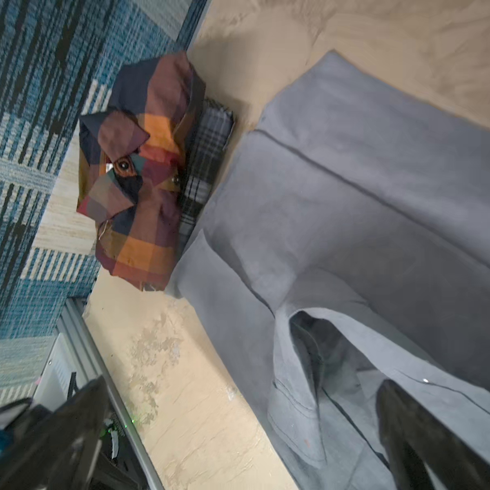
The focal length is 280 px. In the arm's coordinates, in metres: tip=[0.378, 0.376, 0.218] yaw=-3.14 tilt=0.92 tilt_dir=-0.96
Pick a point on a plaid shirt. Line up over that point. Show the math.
Plaid shirt: pixel (132, 138)
Where the gripper would land: (370, 347)
Offset right in the image ≈ -0.245 m
Offset up in the image ≈ 0.241 m
Image right, in the arm's axes = (cos(yaw), sin(yaw)) = (cos(-3.14), sin(-3.14)) = (-1.000, -0.002)
Image up, in the arm's axes = (-sin(yaw), cos(yaw)) = (0.002, -1.000)
Move = offset right * image right + offset up * image up = -0.245 * (-1.000, -0.002) + 0.241 * (0.002, -1.000) = (0.245, -0.241) m
Target = tip + move = (0.378, 0.376) + (0.245, -0.241) = (0.623, 0.135) m
Distance to move = sqrt(0.245^2 + (-0.241)^2) = 0.344 m
Lined up to begin with (within 0.02 m)? 0.344 >= 0.02, so no
